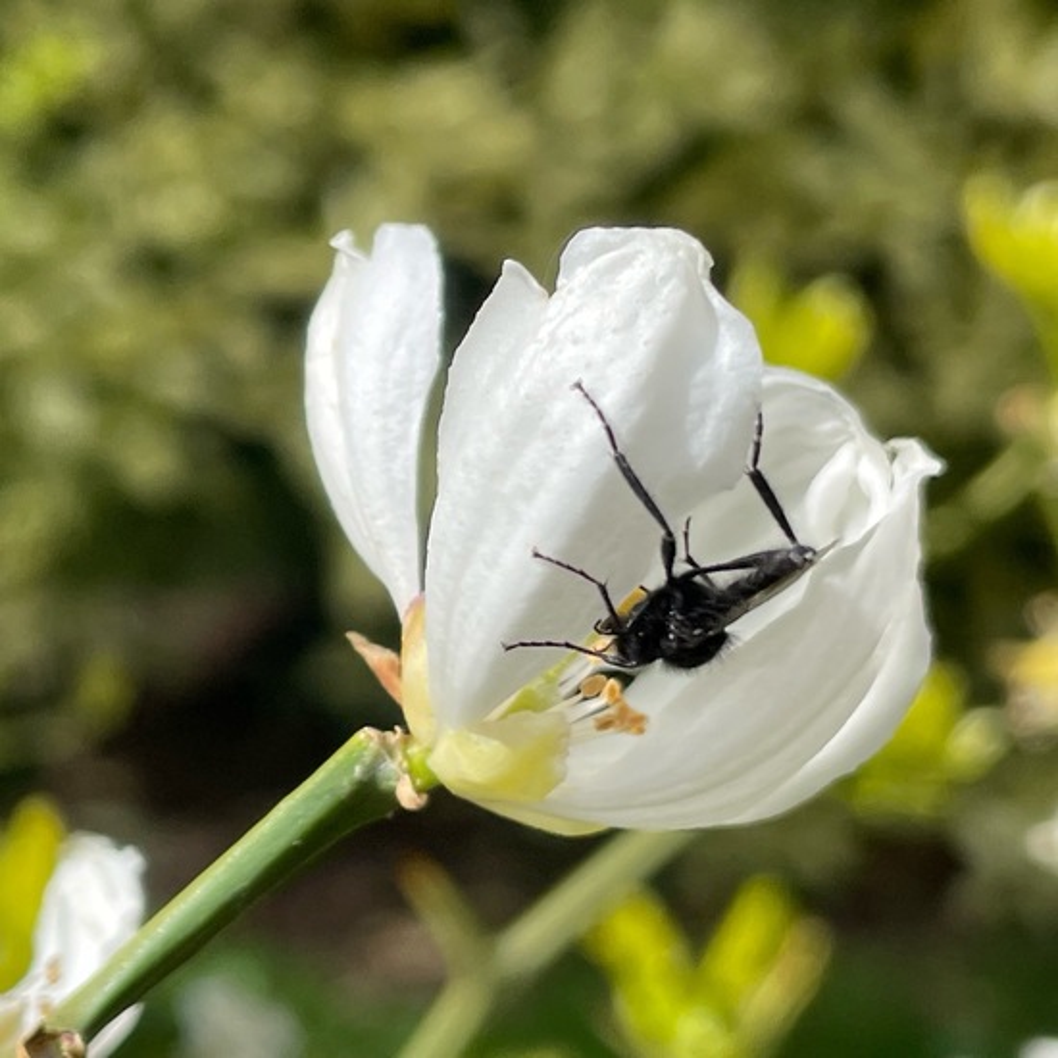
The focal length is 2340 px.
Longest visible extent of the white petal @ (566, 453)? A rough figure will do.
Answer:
My estimate is 21 mm.
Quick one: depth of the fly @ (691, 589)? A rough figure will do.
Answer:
I'd say 101 mm.
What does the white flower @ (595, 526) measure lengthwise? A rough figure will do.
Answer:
It's 29 mm long.
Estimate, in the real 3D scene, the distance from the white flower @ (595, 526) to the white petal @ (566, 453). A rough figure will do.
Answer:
They're about 3 mm apart.
